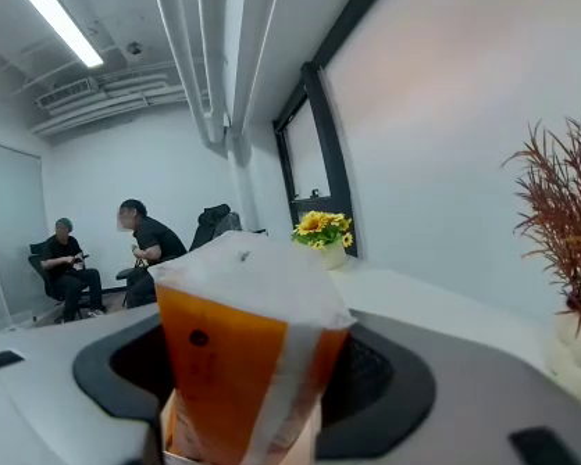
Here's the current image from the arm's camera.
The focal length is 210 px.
A string stretched from pixel 318,146 to pixel 103,78 would measure 3.1 m.
Between pixel 149,18 and pixel 263,39, the one that comes first in depth is pixel 263,39.
The estimated distance from pixel 139,58 to pixel 263,39 is 2.3 m.
Of pixel 103,78 and pixel 152,31, the camera is farther from pixel 103,78.
Relative to pixel 318,146, pixel 139,58 is further back by 0.4 m.
The distance from the camera to pixel 217,222 is 2.4 m.
